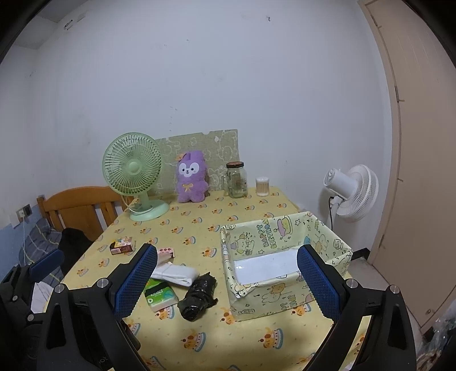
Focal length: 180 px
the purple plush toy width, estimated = 4.8 inches.
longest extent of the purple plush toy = 8.8 inches.
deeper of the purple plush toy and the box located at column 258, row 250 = The purple plush toy.
